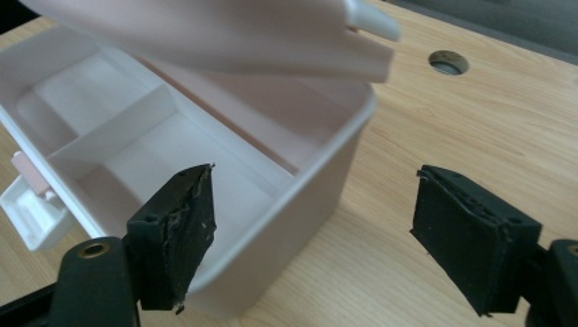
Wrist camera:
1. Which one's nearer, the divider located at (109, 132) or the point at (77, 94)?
The divider located at (109, 132).
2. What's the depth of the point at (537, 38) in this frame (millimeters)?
1327 mm.
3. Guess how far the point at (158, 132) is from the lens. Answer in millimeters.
319 mm.
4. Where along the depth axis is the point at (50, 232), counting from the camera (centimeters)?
23.8 cm.
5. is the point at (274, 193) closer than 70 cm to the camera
Yes.
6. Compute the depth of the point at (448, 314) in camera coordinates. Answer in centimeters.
22.1 cm.
